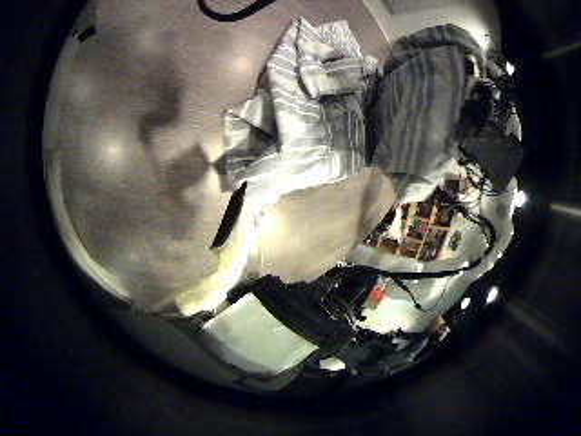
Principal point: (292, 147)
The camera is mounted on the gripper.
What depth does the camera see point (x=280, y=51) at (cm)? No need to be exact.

15 cm

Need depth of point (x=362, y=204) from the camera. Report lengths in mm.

353 mm

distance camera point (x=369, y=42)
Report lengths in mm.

401 mm

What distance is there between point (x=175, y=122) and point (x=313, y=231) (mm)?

267 mm

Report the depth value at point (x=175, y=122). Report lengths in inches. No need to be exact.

4 in

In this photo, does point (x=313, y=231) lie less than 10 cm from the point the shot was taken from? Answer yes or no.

no

